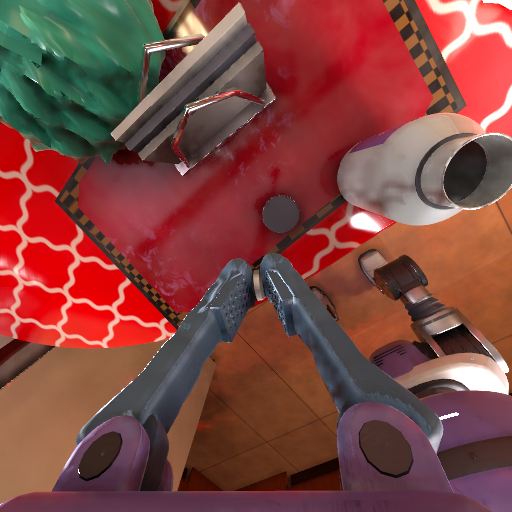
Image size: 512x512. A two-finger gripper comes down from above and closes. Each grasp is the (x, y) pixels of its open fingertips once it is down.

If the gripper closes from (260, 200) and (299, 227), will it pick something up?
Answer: Yes

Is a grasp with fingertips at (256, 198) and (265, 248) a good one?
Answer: No

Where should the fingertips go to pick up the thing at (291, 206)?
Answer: [[254, 216], [305, 210]]

